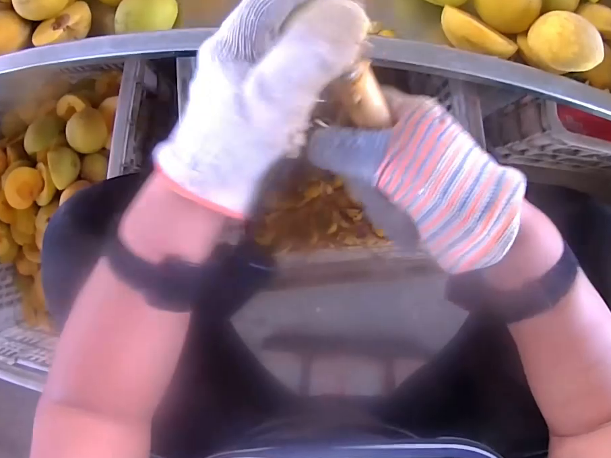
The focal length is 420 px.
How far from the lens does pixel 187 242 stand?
0.240 m

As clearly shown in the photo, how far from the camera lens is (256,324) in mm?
738

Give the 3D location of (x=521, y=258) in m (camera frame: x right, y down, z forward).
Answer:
(0.130, 0.015, 0.224)

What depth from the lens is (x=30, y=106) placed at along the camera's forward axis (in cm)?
56.7

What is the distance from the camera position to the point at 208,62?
20.2 cm

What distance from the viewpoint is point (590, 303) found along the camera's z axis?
22.5cm

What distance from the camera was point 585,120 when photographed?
545mm

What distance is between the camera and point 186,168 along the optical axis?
0.212m

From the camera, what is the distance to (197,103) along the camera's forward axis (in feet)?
0.683

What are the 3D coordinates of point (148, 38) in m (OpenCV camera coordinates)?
(-0.130, -0.164, 0.305)

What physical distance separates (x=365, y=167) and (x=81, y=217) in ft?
0.757

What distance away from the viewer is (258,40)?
7.55 inches

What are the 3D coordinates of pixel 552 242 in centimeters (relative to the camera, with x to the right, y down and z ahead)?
(15.3, 0.5, 22.3)
